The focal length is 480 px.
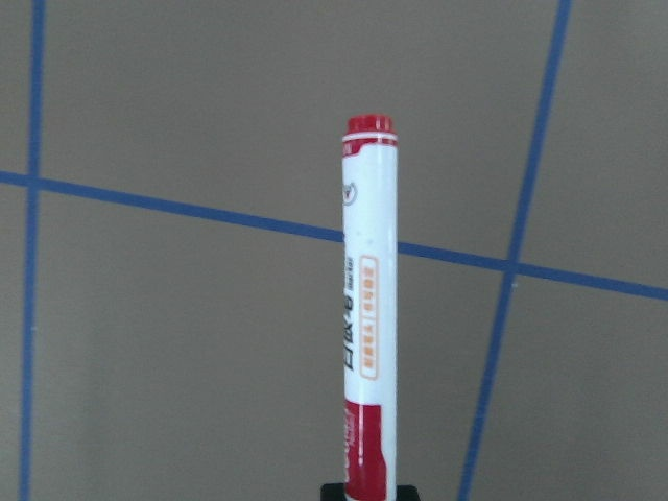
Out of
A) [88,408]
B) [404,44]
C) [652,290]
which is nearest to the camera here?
[404,44]

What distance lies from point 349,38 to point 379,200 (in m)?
0.30

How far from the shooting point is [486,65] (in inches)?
15.00

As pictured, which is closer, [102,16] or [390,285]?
[390,285]

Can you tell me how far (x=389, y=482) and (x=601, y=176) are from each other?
0.35m

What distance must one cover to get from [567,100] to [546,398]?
25.3cm

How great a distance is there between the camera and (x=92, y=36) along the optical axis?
1.256 feet

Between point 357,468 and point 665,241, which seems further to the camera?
point 665,241

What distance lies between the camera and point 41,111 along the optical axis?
0.39 m

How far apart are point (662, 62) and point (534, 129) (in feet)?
0.36

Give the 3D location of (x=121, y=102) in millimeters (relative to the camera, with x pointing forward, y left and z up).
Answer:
(391, 172, 121)

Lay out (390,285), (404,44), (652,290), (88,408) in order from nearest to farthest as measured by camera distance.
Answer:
(390,285) < (404,44) < (652,290) < (88,408)

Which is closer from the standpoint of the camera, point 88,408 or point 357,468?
point 357,468

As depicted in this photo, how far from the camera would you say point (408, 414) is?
432mm

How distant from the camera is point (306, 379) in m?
0.43

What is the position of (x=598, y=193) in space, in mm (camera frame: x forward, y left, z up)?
(396, -216, 48)

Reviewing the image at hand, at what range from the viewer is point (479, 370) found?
42.4 cm

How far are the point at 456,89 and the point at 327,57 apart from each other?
0.346 feet

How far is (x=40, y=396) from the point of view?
43.6 cm

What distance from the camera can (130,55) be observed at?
0.39 metres

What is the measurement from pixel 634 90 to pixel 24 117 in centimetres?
49.1

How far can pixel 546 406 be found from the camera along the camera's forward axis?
0.43 m

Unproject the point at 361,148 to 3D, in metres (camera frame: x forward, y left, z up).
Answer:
(0.124, -0.007, 0.027)
